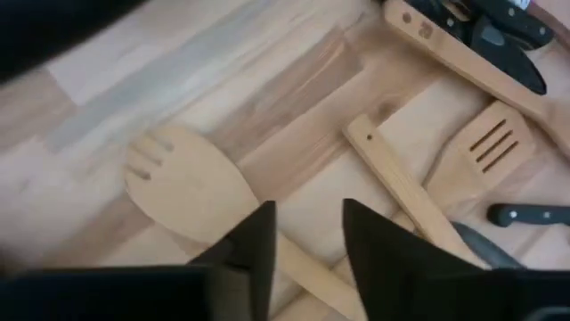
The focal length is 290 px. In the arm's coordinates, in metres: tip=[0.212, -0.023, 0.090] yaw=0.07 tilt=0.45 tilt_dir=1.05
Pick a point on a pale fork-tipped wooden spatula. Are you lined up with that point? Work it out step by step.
Pale fork-tipped wooden spatula: at (183, 182)
Where the gripper would land: (264, 192)
Offset right in the picture: about -0.055 m
Offset up in the picture: about 0.008 m
Picture right, in the arm's axes = (cos(yaw), sin(yaw)) = (cos(0.07), sin(0.07)) = (0.998, 0.070)
Picture up, in the arm's axes = (-sin(yaw), cos(yaw)) = (-0.070, 0.998)
Move = offset right * picture right + offset up * picture up = -0.055 * (0.998, 0.070) + 0.008 * (-0.070, 0.998) = (-0.055, 0.004) m
Goal = tip + move = (0.212, -0.023) + (-0.055, 0.004) = (0.157, -0.019) m
Distance to move = sqrt((-0.055)^2 + 0.004^2) = 0.055 m
Lined up (within 0.02 m)? 0.055 >= 0.02, so no
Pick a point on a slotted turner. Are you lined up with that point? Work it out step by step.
Slotted turner: at (485, 152)
Where the gripper would land: (264, 192)
Offset right in the picture: about 0.204 m
Offset up in the picture: about 0.031 m
Picture right, in the arm's axes = (cos(yaw), sin(yaw)) = (cos(0.07), sin(0.07)) = (0.998, 0.070)
Picture up, in the arm's axes = (-sin(yaw), cos(yaw)) = (-0.070, 0.998)
Move = offset right * picture right + offset up * picture up = 0.204 * (0.998, 0.070) + 0.031 * (-0.070, 0.998) = (0.201, 0.045) m
Goal = tip + move = (0.212, -0.023) + (0.201, 0.045) = (0.413, 0.022) m
Distance to move = sqrt(0.201^2 + 0.045^2) = 0.206 m
Lined up (within 0.02 m)? 0.206 >= 0.02, so no
